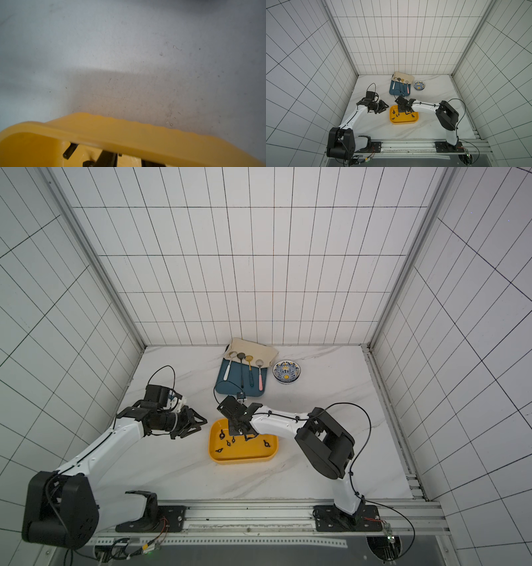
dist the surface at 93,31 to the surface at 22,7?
About 12.3 cm.
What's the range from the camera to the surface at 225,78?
About 10.2 cm.
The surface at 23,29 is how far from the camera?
About 14.1 cm.
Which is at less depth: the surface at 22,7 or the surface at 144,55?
The surface at 144,55.
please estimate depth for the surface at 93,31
About 12.4 cm.
